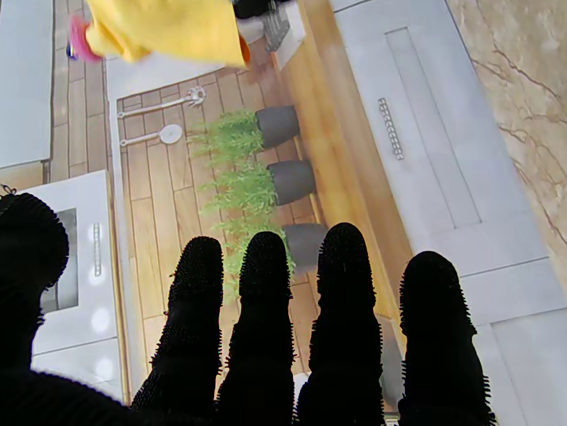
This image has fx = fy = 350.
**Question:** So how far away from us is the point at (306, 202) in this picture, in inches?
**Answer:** Roughly 16.5 inches from the viewpoint.

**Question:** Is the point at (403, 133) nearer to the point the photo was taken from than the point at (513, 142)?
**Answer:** No

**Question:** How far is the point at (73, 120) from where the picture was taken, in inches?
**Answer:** I'd say 19.1 inches.

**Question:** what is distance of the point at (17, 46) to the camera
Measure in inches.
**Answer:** Its depth is about 21.6 inches.

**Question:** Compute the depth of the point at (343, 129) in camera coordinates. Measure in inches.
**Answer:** Maybe 17.4 inches.

